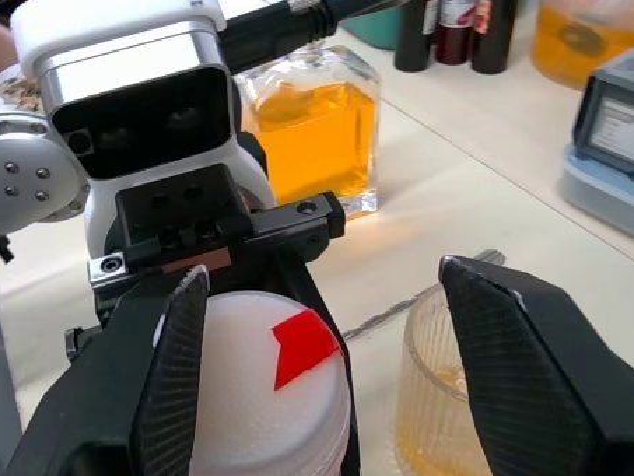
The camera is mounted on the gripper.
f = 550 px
- measured depth of the cap at column 266, row 394: 10.2 centimeters.
- estimated depth of the surface at column 581, row 263: 38.5 centimeters.
- the surface at column 580, row 144 vs the surface at column 521, row 63 farther: The surface at column 521, row 63.
- the surface at column 143, row 100 camera distance: 11.4 centimeters.
- closer one (the surface at column 595, row 2, the surface at column 615, row 209): The surface at column 615, row 209.
- distance from camera to the surface at column 531, row 305: 7.4 centimeters.
